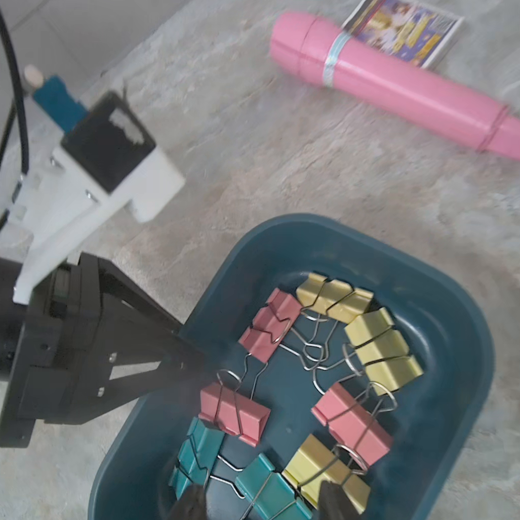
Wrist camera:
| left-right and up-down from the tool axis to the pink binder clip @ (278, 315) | Right 0.010 m, down 0.032 m. |
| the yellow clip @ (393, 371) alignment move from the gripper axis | Right 0.083 m, down 0.047 m. |
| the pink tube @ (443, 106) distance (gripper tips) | 0.283 m. |
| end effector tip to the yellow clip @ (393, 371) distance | 0.150 m. |
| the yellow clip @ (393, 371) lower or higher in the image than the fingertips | Higher. |
